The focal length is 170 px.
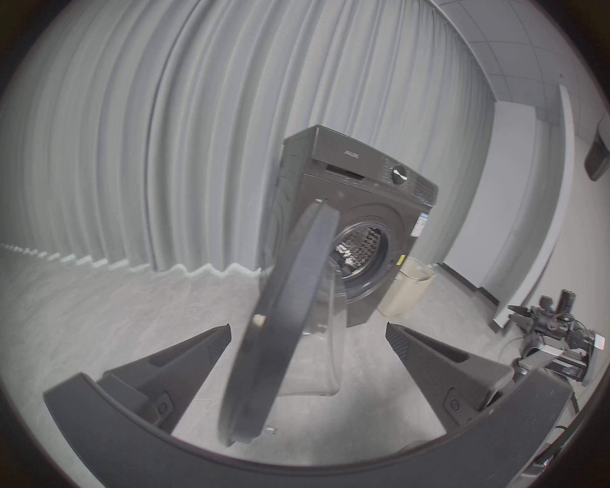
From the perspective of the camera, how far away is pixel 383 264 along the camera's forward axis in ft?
2.191

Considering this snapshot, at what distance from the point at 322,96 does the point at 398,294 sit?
1.203 meters

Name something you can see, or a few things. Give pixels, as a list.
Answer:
- stand [553, 324]

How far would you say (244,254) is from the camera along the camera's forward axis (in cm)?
103.4

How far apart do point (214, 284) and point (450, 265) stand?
3.059 metres

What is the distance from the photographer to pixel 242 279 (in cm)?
101.0

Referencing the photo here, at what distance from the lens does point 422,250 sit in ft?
5.727

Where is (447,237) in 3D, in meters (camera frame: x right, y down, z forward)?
(1.997, -0.091, 1.842)

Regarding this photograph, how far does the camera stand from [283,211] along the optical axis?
0.522 meters

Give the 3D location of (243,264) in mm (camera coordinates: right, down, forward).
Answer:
(-406, 140, 1072)

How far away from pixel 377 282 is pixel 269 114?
96.6 centimetres

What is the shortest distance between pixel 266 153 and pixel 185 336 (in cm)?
94.8

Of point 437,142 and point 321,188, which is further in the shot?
point 437,142

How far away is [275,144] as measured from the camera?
0.745 m

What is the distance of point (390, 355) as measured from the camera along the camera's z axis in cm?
72.8

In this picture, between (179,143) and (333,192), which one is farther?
(179,143)

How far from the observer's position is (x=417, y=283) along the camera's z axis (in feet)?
2.949

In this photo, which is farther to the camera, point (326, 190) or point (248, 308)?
point (248, 308)
